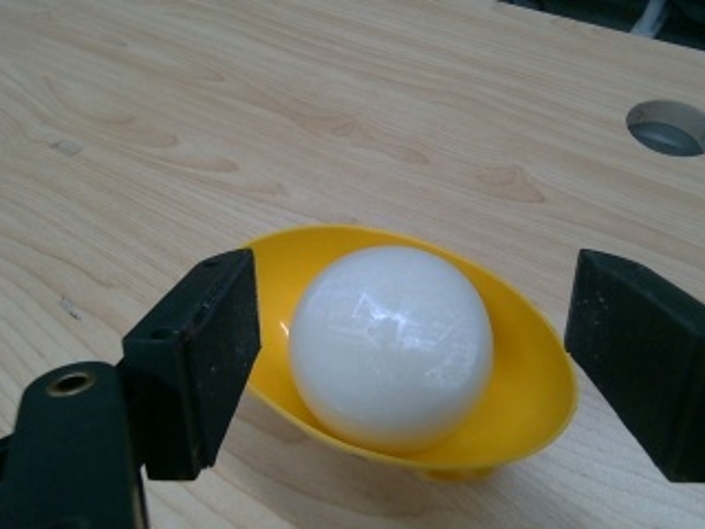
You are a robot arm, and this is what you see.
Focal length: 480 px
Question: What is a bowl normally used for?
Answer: A bowl is normally used for holding food or other items.

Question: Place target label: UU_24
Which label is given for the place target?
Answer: The place target label is UU_24.

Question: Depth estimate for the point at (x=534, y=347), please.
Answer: 15.6 centimetres

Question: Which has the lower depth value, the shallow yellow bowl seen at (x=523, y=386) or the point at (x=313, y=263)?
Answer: the shallow yellow bowl seen at (x=523, y=386)

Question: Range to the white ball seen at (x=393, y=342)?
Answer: 14.2 centimetres

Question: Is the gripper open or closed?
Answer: The gripper is open.

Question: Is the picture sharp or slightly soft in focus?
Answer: Slightly soft

